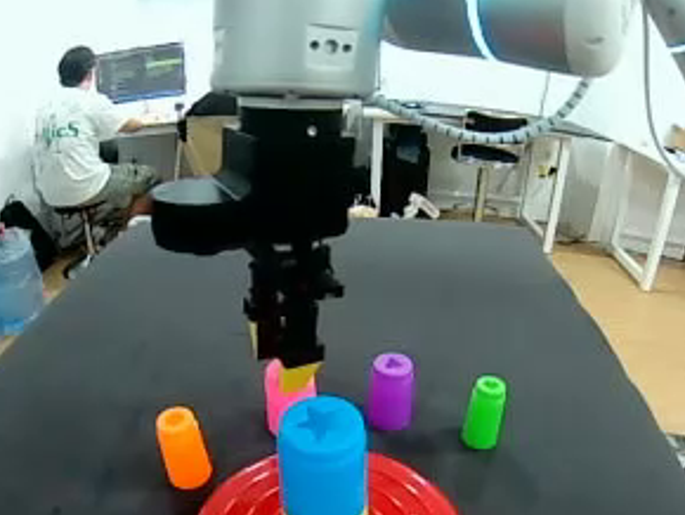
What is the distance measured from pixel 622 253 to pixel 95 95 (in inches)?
122.39

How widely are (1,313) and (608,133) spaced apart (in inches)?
140.35

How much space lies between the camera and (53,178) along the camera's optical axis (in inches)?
81.70

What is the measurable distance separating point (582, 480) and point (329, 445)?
236mm

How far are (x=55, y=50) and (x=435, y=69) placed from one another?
2339 millimetres

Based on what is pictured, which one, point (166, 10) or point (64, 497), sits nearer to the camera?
point (64, 497)

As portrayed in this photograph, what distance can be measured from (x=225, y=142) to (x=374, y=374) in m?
0.198

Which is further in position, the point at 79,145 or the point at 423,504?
the point at 79,145

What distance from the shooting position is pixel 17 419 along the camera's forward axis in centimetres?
36.7

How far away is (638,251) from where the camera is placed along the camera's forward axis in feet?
9.561

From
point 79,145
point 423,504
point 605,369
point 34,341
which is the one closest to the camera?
point 423,504

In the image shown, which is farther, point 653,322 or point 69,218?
point 69,218

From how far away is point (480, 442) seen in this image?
0.346 m

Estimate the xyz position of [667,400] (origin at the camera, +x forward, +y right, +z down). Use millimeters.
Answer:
(1523, 1222, 478)

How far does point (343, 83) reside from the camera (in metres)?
0.250

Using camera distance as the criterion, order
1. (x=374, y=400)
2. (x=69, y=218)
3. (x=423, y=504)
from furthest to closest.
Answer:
(x=69, y=218) → (x=374, y=400) → (x=423, y=504)

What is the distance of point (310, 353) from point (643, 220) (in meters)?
3.246

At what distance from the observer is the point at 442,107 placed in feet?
9.473

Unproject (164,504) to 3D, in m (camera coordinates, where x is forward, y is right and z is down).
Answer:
(0.297, -0.127, 0.164)

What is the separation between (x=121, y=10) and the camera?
9.495 ft

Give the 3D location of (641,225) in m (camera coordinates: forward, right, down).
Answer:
(2.876, 1.949, -0.301)

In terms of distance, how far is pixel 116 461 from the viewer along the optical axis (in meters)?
0.332

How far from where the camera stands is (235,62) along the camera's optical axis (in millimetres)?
245
